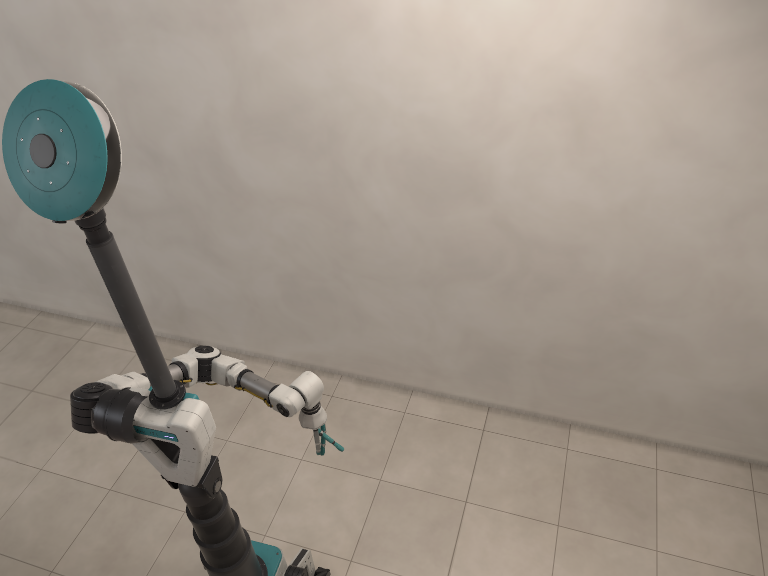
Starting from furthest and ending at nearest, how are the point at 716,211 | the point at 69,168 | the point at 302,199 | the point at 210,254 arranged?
the point at 210,254
the point at 302,199
the point at 716,211
the point at 69,168

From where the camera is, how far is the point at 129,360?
3.571 metres

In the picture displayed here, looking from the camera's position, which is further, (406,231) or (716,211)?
(406,231)

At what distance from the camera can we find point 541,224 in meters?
2.413

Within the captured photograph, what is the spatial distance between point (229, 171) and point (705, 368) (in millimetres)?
2171

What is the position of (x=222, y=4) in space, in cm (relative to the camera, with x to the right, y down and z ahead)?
(-57.2, -100.5, 223.6)

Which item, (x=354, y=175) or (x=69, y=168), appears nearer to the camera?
(x=69, y=168)

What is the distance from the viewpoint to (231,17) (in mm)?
2257

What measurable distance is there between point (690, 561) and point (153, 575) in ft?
7.241

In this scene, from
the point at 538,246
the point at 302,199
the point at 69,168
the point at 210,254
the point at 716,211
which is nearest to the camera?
the point at 69,168

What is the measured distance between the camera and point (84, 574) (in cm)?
264.5

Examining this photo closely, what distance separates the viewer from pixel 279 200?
2.744 metres

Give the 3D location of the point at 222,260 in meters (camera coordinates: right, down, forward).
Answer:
(-0.796, -0.136, 3.110)

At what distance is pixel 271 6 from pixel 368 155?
62.6 cm

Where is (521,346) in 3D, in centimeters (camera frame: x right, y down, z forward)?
(62.3, 26.5, 285.9)

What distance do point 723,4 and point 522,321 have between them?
4.627 feet

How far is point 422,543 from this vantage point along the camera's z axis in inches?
105.29

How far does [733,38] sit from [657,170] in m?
0.460

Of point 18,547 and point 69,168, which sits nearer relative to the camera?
point 69,168

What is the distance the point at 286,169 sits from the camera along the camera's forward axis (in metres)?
2.623

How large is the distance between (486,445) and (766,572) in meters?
1.213

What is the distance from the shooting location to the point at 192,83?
2.491 meters

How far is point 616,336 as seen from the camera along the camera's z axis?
104.42 inches
